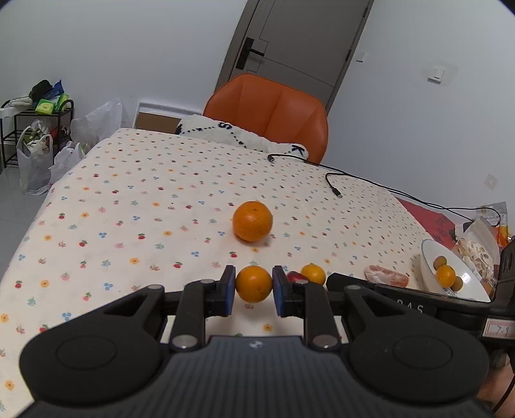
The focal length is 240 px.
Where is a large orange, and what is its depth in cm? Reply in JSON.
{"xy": [253, 218], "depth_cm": 23.6}
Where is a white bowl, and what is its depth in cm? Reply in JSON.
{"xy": [426, 266], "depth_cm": 27.0}
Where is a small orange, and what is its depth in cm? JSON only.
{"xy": [446, 275], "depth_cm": 28.5}
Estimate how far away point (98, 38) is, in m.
0.992
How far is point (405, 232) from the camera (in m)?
0.439
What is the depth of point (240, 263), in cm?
22.3
